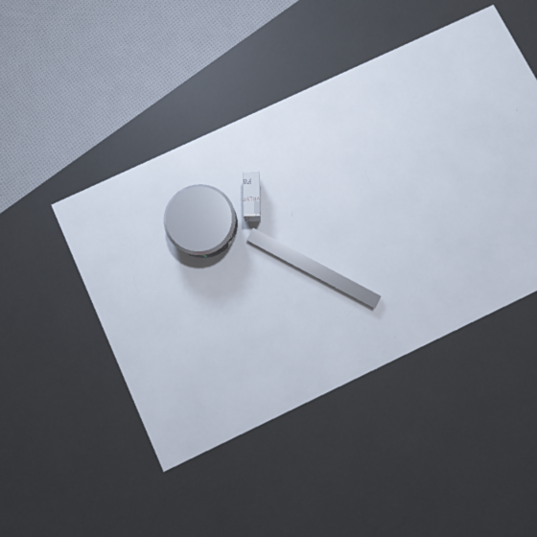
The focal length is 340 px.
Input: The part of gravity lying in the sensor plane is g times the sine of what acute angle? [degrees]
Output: 5 deg
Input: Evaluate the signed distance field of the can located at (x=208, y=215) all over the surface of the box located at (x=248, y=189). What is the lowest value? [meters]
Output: 0.009 meters
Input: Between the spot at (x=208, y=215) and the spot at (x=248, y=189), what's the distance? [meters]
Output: 0.058 meters
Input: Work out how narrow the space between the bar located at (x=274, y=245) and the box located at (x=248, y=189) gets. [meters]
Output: 0.010 meters
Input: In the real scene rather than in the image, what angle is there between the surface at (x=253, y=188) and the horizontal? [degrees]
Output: 1 deg
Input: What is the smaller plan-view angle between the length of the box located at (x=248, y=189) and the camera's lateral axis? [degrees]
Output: 89 deg
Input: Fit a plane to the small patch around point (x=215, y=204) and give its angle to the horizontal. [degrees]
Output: 0 deg
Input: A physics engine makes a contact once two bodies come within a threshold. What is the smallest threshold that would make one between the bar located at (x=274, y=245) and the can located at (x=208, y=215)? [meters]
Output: 0.015 meters
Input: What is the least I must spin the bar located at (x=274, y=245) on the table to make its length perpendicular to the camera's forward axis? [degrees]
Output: 28 deg
